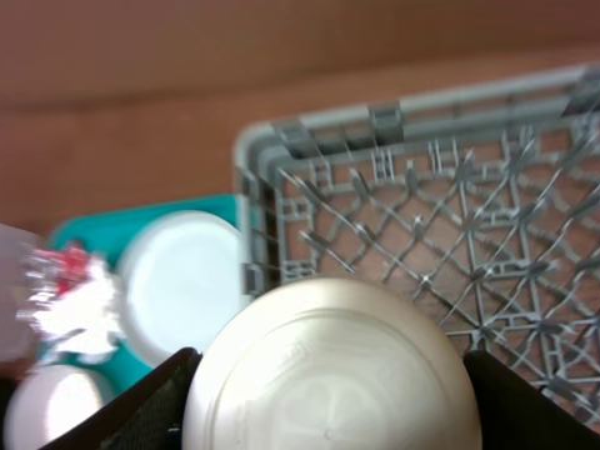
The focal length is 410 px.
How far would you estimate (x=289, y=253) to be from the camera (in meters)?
0.467

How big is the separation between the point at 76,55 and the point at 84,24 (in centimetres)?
6.7

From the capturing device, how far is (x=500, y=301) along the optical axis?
393mm

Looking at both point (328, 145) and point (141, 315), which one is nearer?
point (328, 145)

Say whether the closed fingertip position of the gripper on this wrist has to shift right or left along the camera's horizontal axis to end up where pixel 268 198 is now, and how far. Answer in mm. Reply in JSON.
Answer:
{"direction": "left", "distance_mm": 41}

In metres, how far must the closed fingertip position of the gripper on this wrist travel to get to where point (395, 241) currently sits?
0.356

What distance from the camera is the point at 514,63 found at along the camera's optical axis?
455 mm

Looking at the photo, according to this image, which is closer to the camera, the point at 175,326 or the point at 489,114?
the point at 489,114

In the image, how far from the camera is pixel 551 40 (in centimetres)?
43.4

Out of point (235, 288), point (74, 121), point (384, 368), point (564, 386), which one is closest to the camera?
point (384, 368)

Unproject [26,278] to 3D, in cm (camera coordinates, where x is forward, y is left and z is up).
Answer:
(53.0, 33.9, -6.6)

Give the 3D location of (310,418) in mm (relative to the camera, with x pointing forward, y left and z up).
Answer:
(76, -2, -36)

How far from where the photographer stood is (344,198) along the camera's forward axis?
459 millimetres

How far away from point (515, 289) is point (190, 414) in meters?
0.392

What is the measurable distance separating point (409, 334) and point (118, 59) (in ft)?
1.788

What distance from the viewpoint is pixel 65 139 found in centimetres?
61.9

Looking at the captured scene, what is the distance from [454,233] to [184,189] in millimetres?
343

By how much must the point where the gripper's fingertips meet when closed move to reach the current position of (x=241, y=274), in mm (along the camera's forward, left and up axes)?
(286, 60, -11)

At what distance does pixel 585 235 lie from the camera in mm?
385

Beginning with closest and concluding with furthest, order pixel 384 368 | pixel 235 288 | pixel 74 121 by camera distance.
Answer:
pixel 384 368, pixel 235 288, pixel 74 121

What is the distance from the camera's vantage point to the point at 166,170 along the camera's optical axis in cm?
55.9

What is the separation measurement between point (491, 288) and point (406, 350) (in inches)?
14.63

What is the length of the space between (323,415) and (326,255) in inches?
14.95

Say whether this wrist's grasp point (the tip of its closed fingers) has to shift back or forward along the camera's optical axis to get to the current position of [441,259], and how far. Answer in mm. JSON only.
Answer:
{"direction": "forward", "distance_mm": 321}

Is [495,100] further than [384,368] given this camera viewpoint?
Yes

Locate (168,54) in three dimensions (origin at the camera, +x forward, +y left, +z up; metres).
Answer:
(0.496, 0.156, 0.204)

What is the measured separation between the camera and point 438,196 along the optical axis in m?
0.432
